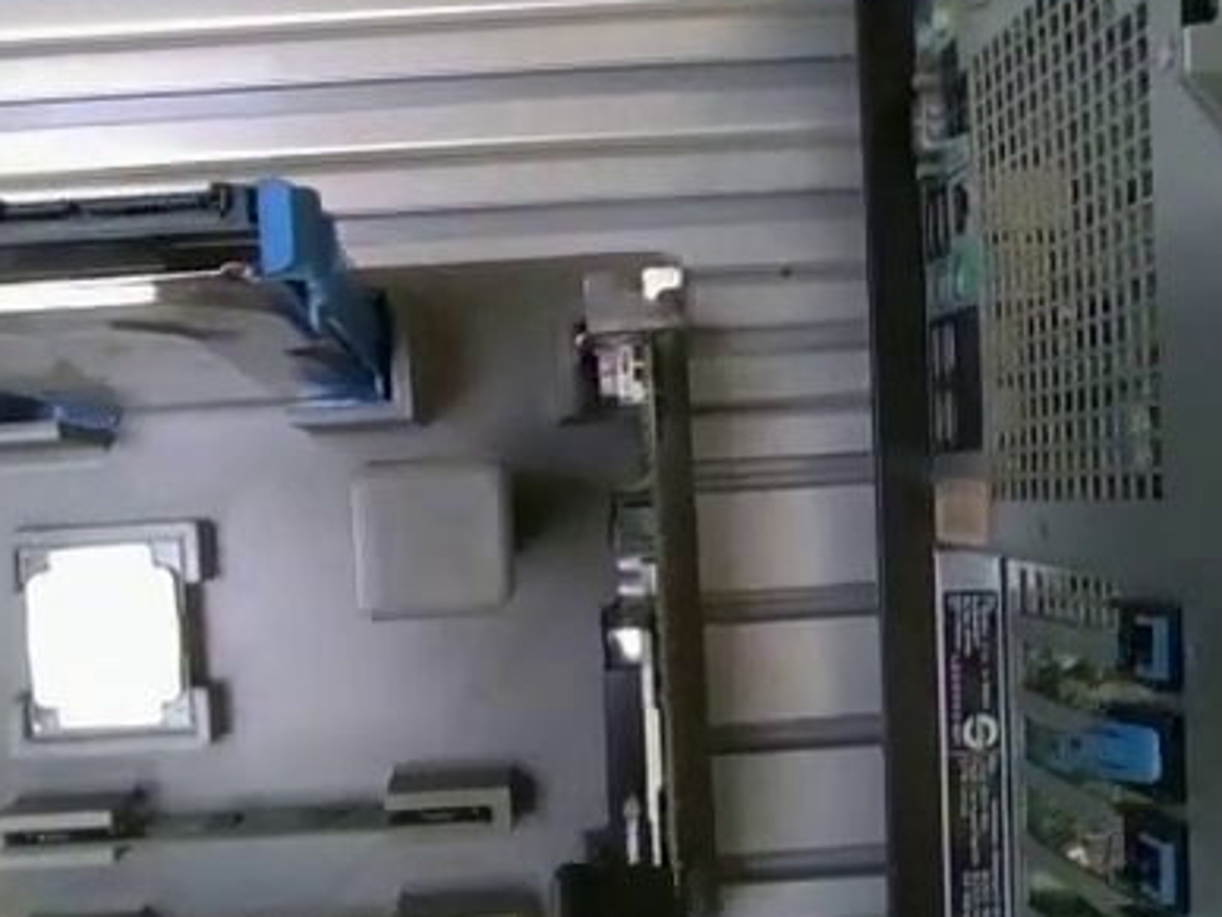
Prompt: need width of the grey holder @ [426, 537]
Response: Approx. 0.029m

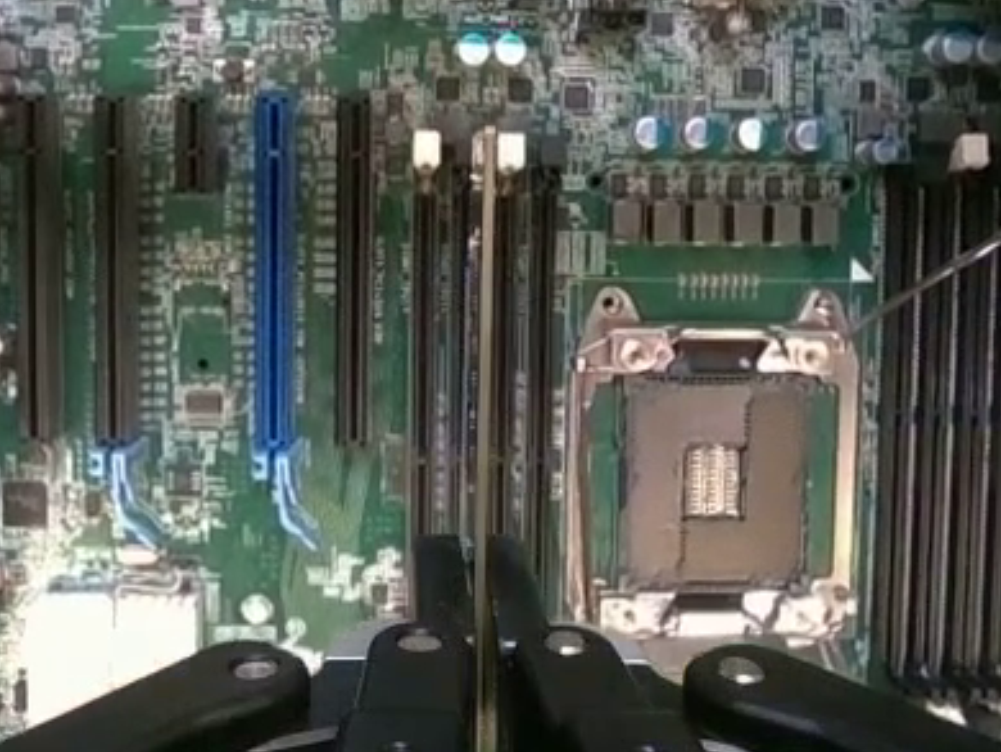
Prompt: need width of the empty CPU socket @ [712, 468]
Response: Approx. 0.048m

